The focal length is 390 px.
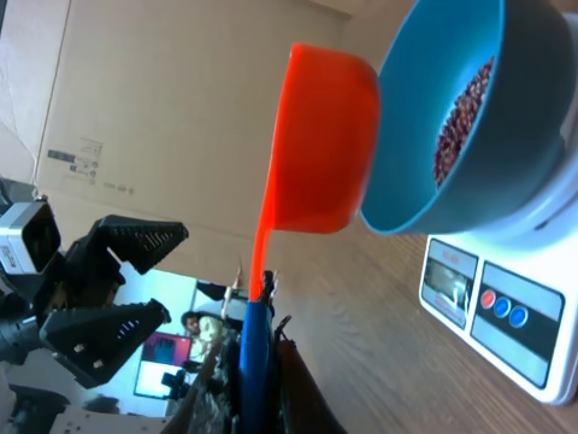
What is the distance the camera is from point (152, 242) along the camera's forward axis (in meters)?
0.36

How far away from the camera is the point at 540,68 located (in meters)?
0.18

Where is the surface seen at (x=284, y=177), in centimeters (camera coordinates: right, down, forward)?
(-0.1, -1.1, 11.0)

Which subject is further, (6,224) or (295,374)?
(6,224)

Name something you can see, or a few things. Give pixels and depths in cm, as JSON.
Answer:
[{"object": "scoop", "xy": [319, 145], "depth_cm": 10.8}, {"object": "bowl", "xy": [464, 109], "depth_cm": 29.9}]

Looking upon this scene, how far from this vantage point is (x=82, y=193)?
1.02 metres

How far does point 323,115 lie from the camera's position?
0.352 feet

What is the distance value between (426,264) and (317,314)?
1.159 feet

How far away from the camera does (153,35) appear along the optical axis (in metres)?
0.92

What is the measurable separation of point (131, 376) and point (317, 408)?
12.590ft

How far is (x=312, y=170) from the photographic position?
10.9 cm

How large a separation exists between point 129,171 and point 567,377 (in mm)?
1012

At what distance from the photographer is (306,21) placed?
0.94 metres

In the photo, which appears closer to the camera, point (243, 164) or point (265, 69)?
point (265, 69)

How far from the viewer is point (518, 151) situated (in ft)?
0.63

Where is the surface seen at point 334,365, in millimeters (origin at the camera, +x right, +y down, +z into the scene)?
(62, 208, 552)

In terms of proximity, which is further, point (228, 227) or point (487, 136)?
point (228, 227)

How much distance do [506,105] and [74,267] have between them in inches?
12.83
